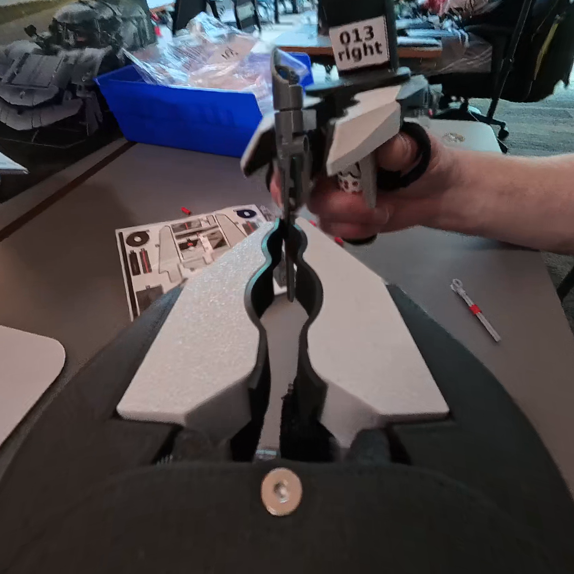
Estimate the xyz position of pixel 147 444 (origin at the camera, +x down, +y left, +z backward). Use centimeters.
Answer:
(2.7, 2.4, -6.1)

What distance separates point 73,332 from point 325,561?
1.032 feet

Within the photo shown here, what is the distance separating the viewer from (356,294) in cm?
9.3

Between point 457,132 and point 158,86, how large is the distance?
1.559ft

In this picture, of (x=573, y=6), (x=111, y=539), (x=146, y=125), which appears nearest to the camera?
(x=111, y=539)

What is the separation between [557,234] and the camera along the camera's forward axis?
0.297m

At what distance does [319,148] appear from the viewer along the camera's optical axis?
8.05 inches

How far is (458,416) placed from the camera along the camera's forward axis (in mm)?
66

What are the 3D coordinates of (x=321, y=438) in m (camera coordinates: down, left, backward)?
(0.097, -0.022, -0.233)

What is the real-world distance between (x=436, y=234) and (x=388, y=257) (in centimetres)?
6.8

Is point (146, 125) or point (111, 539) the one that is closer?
point (111, 539)

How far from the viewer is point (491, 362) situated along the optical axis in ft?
0.872

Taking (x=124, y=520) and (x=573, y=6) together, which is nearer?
(x=124, y=520)

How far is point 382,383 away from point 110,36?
67.4 cm

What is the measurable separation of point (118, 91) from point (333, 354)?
1.912 feet

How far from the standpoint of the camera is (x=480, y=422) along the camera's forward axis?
0.065 m

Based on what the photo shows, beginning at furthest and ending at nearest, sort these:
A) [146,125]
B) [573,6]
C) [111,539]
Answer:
[573,6] → [146,125] → [111,539]

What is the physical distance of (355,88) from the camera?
206 millimetres

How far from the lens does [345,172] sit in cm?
21.6

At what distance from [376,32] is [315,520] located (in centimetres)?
27.1

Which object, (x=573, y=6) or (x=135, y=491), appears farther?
(x=573, y=6)

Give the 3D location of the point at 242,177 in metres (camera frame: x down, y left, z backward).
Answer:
(-0.159, 0.063, -0.472)

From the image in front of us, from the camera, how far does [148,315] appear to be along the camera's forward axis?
0.086m
